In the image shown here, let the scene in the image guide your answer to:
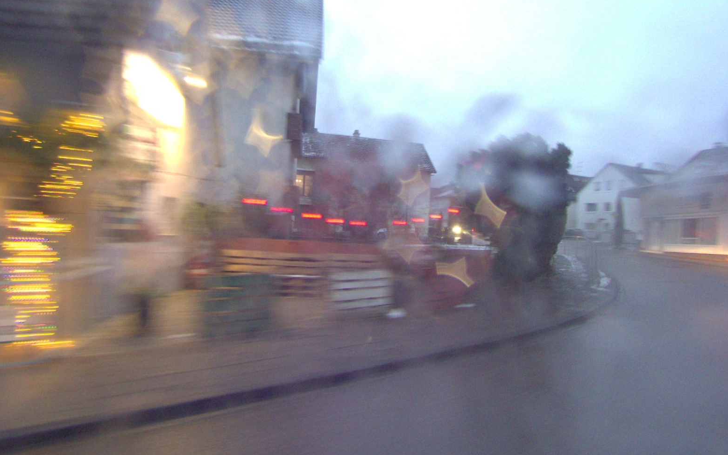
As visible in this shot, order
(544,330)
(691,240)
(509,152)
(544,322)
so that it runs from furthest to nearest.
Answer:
1. (691,240)
2. (509,152)
3. (544,322)
4. (544,330)

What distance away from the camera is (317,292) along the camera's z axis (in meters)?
9.78

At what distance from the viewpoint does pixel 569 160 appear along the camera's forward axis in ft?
37.0

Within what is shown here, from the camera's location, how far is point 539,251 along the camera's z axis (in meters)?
12.9

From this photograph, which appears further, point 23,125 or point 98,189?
point 98,189

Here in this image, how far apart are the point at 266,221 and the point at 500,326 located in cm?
981

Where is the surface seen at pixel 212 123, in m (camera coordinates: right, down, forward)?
(-4.02, -2.66, 12.11)

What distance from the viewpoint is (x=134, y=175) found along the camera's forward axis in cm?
573

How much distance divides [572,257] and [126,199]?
1824cm

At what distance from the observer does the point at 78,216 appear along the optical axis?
19.6 feet

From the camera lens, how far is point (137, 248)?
7.41 meters

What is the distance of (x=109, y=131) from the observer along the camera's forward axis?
5.52m

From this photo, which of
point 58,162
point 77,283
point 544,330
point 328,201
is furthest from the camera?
point 328,201

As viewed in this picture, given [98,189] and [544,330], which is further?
[544,330]

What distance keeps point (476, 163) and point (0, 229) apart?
9.65m

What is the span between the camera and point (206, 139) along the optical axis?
11556mm

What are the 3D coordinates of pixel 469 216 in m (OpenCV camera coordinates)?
(2.89, -0.27, 12.76)

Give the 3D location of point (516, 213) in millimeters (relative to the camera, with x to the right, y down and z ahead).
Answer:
(3971, -354, 12153)

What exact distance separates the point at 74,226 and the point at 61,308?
116 centimetres

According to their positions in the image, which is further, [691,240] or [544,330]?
[691,240]

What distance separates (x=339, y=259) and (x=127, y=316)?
475 centimetres

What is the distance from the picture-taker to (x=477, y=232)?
42.2 feet

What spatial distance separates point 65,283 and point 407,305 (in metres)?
5.80
